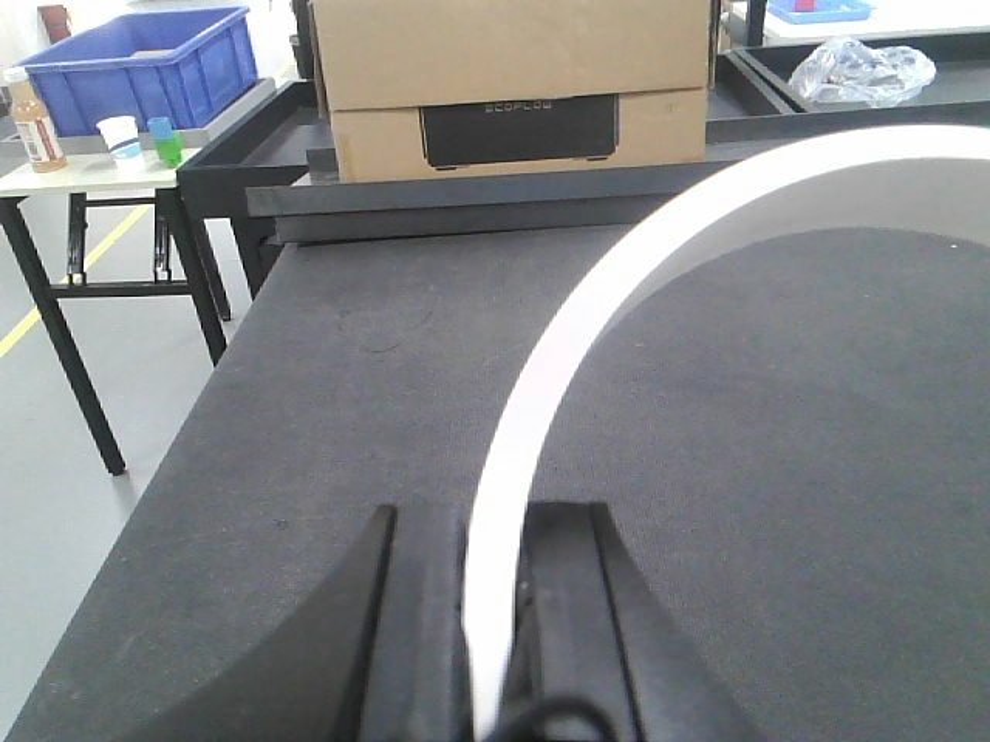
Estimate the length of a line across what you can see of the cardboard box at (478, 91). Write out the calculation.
Real size ≈ 46.5 cm
Opposite edges: (327, 91), (704, 91)
Size in the image = 704 − 327 = 377 px
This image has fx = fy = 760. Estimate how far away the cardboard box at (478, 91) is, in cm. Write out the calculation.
Depth = focal length × real size / size in the image = 760 × 46.5 / 377 = 93.7 cm
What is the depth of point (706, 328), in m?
0.770
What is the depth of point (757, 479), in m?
0.579
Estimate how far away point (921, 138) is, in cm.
11.8
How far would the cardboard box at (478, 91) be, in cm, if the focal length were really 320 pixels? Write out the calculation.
Depth = focal length × real size / size in the image = 320 × 46.5 / 377 = 39.5 cm
